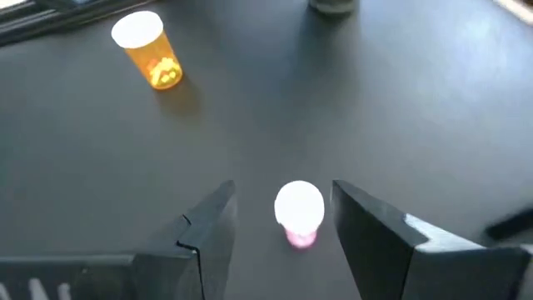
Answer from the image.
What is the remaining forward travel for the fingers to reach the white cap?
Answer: 30 mm
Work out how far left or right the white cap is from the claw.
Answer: 7 mm to the right
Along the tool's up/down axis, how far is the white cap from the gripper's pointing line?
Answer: 28 mm down
